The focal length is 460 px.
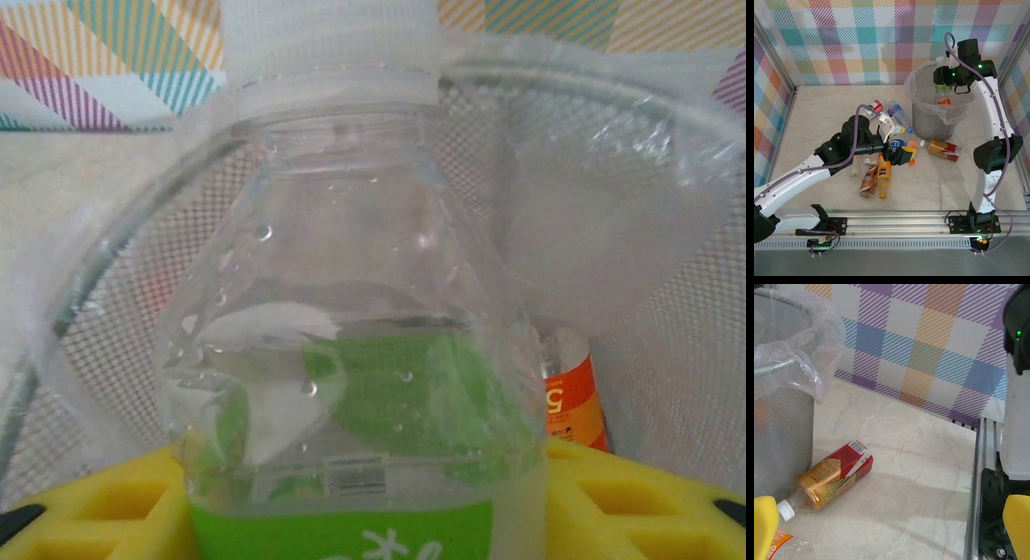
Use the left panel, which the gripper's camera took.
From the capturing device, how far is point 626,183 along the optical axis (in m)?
0.145

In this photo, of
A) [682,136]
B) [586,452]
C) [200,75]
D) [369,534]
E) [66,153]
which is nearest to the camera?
[369,534]

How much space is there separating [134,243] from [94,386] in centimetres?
5.0

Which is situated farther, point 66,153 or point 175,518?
point 66,153

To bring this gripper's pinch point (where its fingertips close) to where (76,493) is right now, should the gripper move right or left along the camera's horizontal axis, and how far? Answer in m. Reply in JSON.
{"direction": "left", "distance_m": 0.044}

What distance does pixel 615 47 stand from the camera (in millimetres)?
331

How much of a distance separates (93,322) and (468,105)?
14.0 centimetres

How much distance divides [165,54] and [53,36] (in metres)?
0.110

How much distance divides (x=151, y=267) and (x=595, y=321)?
0.695 feet

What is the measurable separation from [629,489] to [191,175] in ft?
0.453

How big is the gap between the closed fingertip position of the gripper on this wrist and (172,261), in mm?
104

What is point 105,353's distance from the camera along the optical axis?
15.1 centimetres

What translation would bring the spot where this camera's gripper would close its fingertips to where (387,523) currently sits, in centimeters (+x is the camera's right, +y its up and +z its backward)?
(0.1, 0.8, 4.2)

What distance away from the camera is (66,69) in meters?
0.475

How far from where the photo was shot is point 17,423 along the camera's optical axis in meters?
0.140

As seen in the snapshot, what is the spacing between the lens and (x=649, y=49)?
329mm

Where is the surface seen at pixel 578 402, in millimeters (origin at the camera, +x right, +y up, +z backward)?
(117, -67, -253)

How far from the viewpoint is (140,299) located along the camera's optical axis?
156 mm

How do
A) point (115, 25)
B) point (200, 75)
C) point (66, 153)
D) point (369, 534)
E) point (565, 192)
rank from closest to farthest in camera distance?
1. point (369, 534)
2. point (565, 192)
3. point (115, 25)
4. point (200, 75)
5. point (66, 153)

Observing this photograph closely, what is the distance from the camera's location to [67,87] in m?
0.509

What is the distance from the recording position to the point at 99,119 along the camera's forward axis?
0.564 metres

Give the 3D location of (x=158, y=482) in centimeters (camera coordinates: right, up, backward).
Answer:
(-3.2, -3.1, -7.0)

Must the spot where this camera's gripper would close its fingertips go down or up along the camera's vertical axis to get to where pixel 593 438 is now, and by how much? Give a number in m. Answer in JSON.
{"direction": "down", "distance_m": 0.055}

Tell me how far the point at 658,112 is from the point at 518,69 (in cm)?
3.9

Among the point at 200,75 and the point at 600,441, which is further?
the point at 200,75

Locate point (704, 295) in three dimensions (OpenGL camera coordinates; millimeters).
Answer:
(115, -5, -155)

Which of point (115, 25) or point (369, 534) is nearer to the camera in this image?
point (369, 534)
